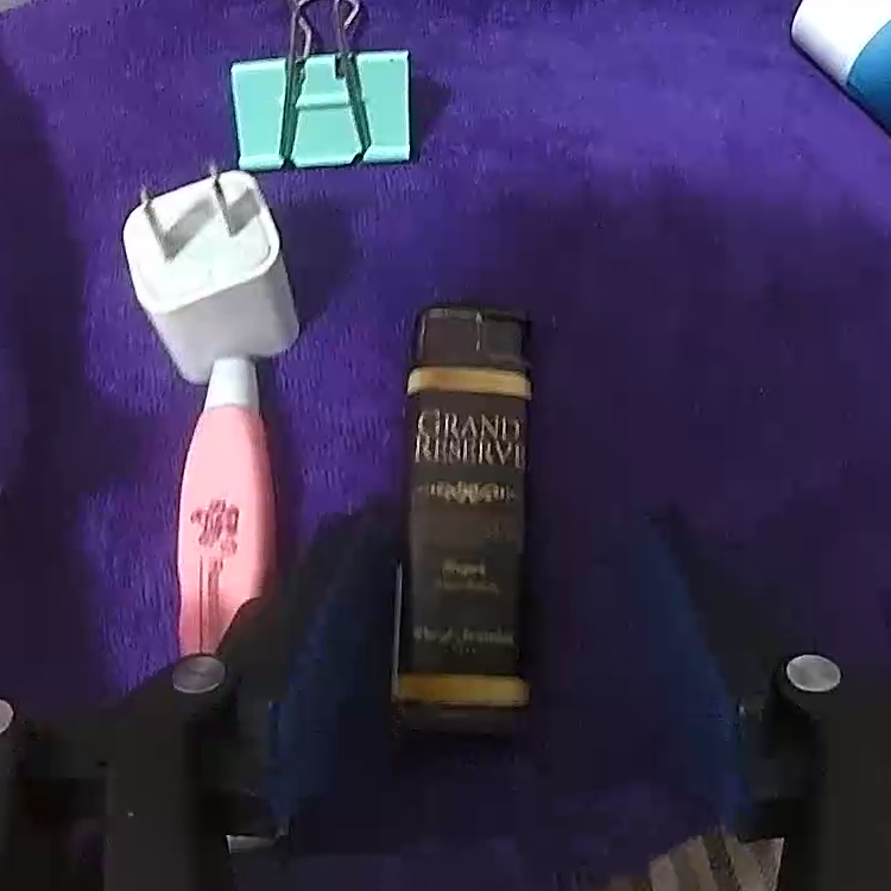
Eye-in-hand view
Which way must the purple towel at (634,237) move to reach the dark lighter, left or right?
left

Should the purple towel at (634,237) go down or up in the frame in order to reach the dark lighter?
down

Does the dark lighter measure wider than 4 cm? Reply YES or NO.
NO

